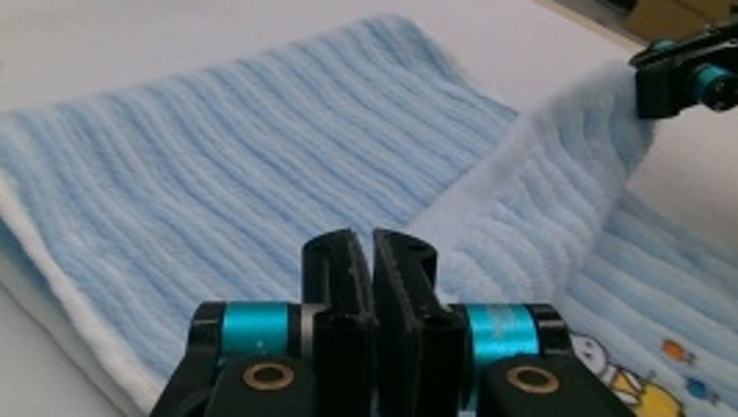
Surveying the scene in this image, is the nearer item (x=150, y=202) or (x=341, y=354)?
(x=341, y=354)

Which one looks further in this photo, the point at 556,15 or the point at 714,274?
the point at 556,15

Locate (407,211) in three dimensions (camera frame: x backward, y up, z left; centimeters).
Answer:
(-25.3, -0.1, -1.5)

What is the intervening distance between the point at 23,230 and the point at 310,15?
0.857 feet

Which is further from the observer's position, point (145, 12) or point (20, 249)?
point (145, 12)

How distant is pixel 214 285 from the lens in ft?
0.619

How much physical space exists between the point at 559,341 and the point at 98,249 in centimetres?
15.2

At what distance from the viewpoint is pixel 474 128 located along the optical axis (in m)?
0.330

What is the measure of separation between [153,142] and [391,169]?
0.105 metres

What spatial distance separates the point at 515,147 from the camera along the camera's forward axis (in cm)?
25.7

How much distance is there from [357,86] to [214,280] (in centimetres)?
16.0

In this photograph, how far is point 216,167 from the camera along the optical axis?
0.772 ft

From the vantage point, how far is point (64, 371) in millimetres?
149

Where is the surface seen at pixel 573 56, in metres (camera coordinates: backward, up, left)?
(-0.474, 0.112, -0.150)

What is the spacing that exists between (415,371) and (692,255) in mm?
269

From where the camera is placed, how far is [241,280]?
0.637ft

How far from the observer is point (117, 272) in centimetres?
18.0

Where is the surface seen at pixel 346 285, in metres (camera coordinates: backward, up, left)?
(-0.088, -0.011, 0.003)

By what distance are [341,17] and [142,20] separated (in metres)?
0.132

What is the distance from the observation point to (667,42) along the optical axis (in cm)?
29.4

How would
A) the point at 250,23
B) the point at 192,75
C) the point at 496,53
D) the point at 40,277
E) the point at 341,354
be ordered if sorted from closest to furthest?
1. the point at 341,354
2. the point at 40,277
3. the point at 192,75
4. the point at 250,23
5. the point at 496,53

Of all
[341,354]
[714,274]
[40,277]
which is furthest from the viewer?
[714,274]

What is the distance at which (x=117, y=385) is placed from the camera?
0.495 ft
